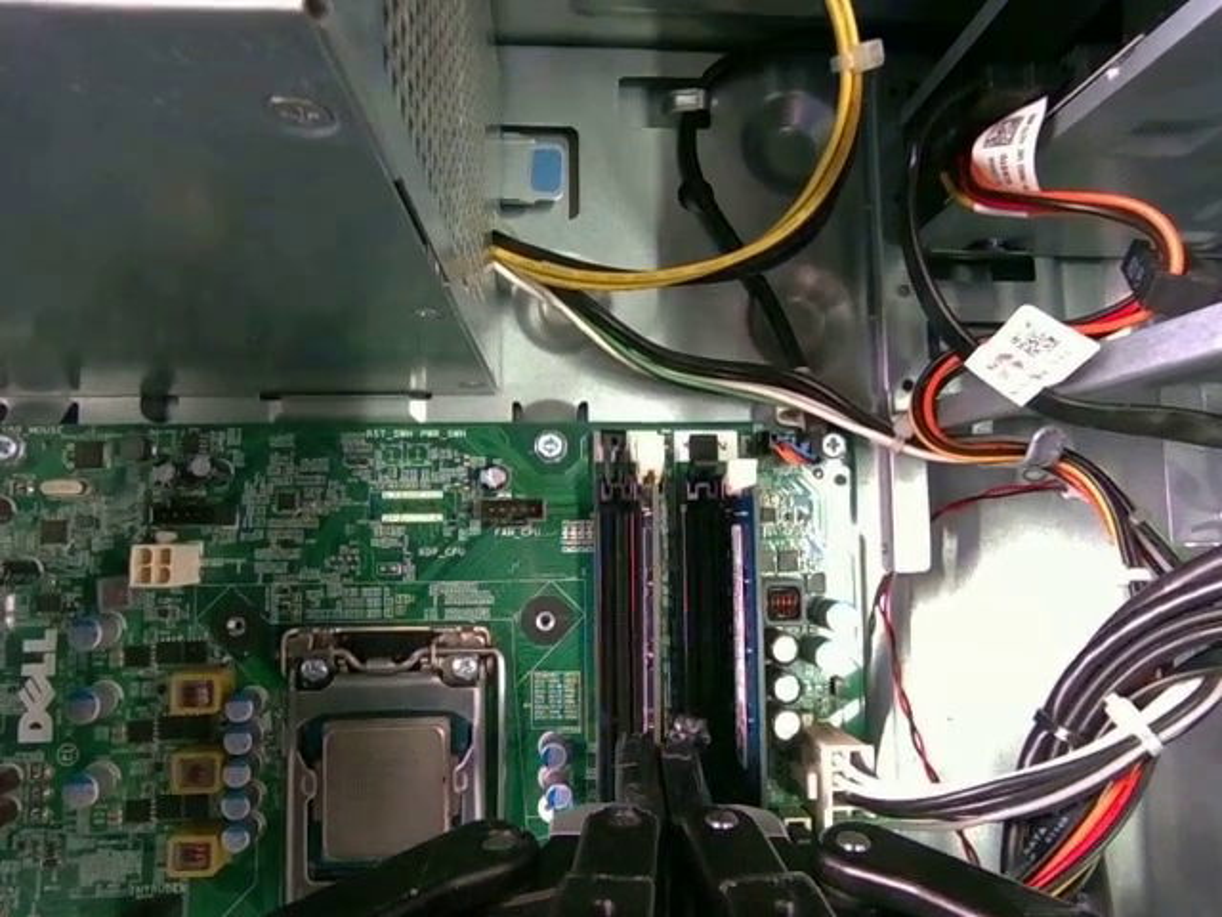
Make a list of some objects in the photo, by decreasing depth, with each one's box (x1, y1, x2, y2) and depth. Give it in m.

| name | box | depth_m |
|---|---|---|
| red thin wire | [874, 481, 1062, 865] | 0.202 |
| white cable tie | [888, 415, 915, 455] | 0.183 |
| green computer motherboard | [0, 424, 863, 917] | 0.182 |
| white power connector | [130, 543, 204, 588] | 0.179 |
| white power connector | [798, 722, 874, 833] | 0.168 |
| yellow cable | [493, 0, 863, 292] | 0.145 |
| white cable tie | [1104, 693, 1165, 757] | 0.141 |
| black cable bundle | [1002, 548, 1222, 879] | 0.141 |
| white cable tie | [831, 38, 886, 73] | 0.133 |

